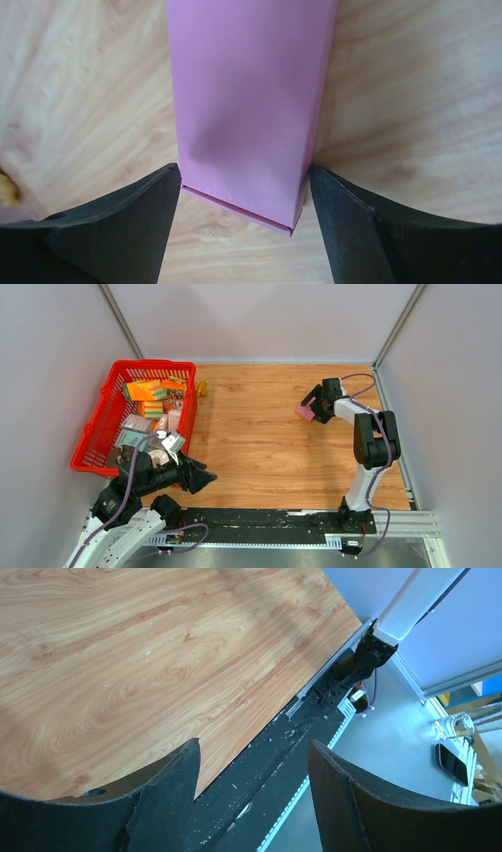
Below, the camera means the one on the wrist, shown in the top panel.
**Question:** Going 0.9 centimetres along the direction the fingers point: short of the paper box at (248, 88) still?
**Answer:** Yes

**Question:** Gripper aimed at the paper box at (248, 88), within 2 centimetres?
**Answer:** No

